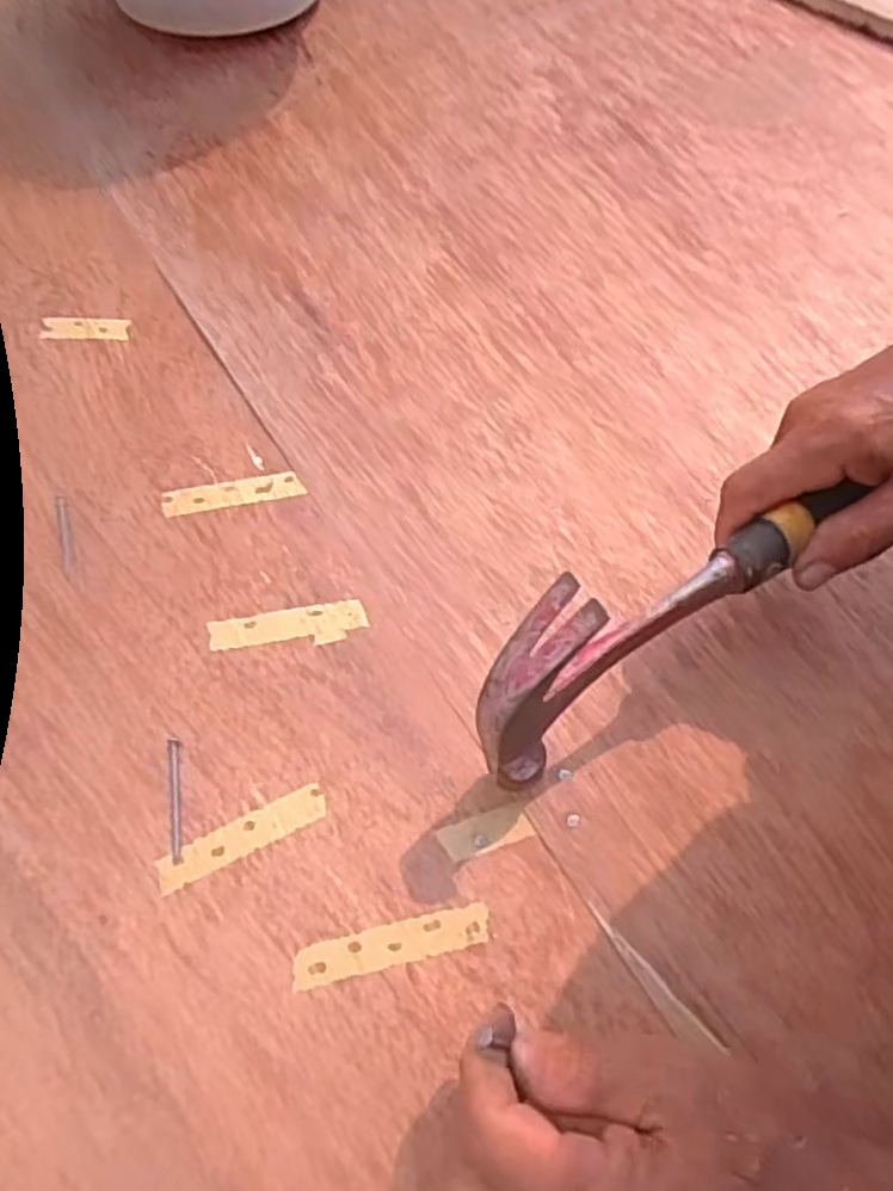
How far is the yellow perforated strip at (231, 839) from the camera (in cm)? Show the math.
Opposite edges: (157, 880), (324, 796)
Real size ≈ 8.1 cm
Apparent size = sqrt((324 - 157)^2 + (880 - 796)^2) = 187 px
Focal length ≈ 830 px
Distance = focal length * real size / apparent size = 830 * 8.1 / 187 = 36.0 cm
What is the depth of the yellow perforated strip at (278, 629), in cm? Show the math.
Opposite edges: (208, 642), (368, 618)
Real size ≈ 7.9 cm
Apparent size = sqrt((368 - 208)^2 + (642 - 618)^2) = 162 px
Distance = focal length * real size / apparent size = 830 * 7.9 / 162 = 40.5 cm
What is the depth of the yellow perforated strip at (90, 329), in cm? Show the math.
Opposite edges: (41, 328), (130, 330)
Real size ≈ 5.3 cm
Apparent size = sqrt((130 - 41)^2 + (330 - 328)^2) = 89 px
Distance = focal length * real size / apparent size = 830 * 5.3 / 89 = 49.4 cm
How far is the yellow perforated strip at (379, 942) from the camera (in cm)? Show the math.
Opposite edges: (292, 972), (489, 921)
Real size ≈ 8.4 cm
Apparent size = sqrt((489 - 292)^2 + (972 - 921)^2) = 203 px
Distance = focal length * real size / apparent size = 830 * 8.4 / 203 = 34.3 cm
